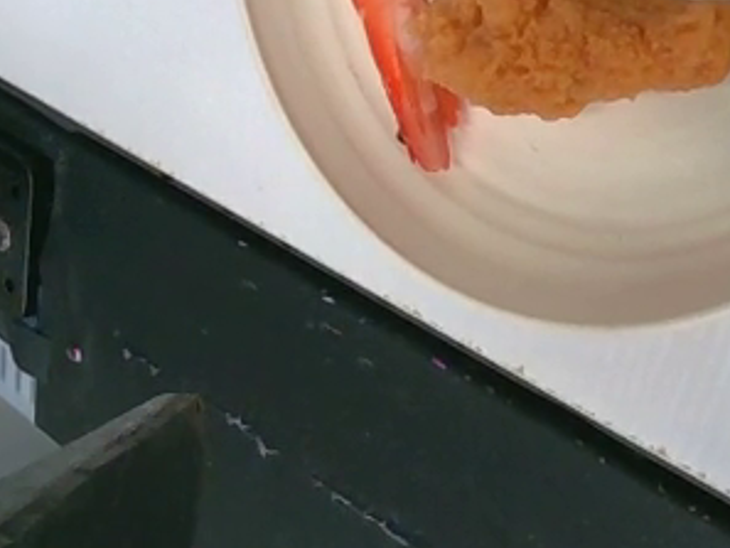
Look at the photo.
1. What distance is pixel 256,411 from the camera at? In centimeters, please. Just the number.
36.7
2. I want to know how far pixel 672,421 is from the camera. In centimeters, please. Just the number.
25.9
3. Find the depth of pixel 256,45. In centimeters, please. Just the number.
28.6
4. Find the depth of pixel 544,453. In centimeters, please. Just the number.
28.9
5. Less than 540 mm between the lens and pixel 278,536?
Yes.
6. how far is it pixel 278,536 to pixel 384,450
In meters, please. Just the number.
0.066
